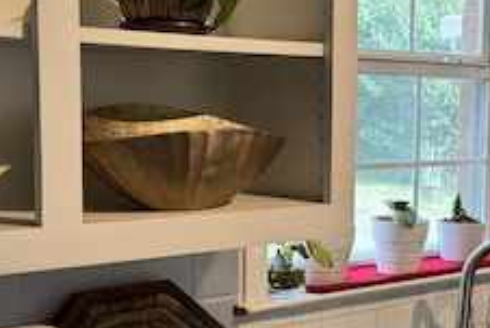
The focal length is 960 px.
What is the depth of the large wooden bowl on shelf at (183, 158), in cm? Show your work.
Opposite edges: (83, 115), (282, 149)
Actual span ≈ 28.0 cm
Apparent span = √((282 - 83)² + (149 - 115)²) = 202 px
Depth = focal length · actual span / apparent span = 960 · 28.0 / 202 = 133.1 cm
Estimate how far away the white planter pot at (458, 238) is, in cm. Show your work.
Opposite edges: (437, 238), (485, 238)
Actual span ≈ 11.4 cm
Apparent span = 485 - 437 = 48 px
Depth = focal length · actual span / apparent span = 960 · 11.4 / 48 = 228.0 cm
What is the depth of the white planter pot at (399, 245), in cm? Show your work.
Opposite edges: (391, 215), (391, 276)
Actual span ≈ 13.4 cm
Apparent span = 276 - 215 = 61 px
Depth = focal length · actual span / apparent span = 960 · 13.4 / 61 = 210.9 cm
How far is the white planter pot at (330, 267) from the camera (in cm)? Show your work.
Opposite edges: (328, 237), (328, 288)
Actual span ≈ 10.3 cm
Apparent span = 288 - 237 = 51 px
Depth = focal length · actual span / apparent span = 960 · 10.3 / 51 = 193.9 cm
